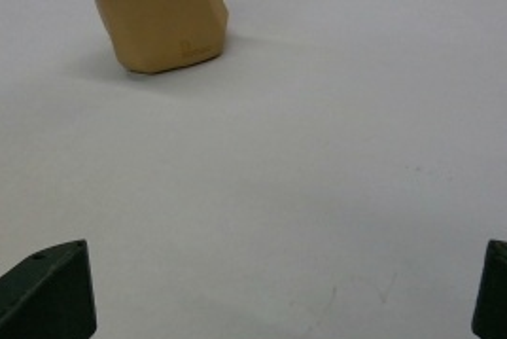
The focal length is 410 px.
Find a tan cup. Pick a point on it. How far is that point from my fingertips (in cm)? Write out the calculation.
Where the fingertips would meet: at (277, 250), depth ~ 11.2 cm
Tan cup: at (167, 36), depth ~ 25.2 cm
Ahead = object depth - fingertip depth = 25.2 - 11.2 = 14.0 cm
Right of the fingertips ~ -5.7 cm
Down from the fingertips ~ -12.3 cm
Straight-line distance = sqrt(ahead**2 + right**2 + down**2) = sqrt(14.0**2 + (-5.7)**2 + (-12.3)**2) = 19.5 cm
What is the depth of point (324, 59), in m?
0.263
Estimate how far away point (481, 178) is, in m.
0.186
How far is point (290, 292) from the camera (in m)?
0.159
